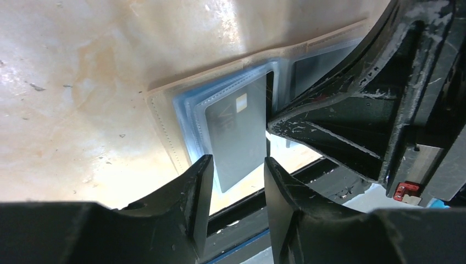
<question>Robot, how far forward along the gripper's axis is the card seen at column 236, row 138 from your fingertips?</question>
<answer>23 millimetres</answer>
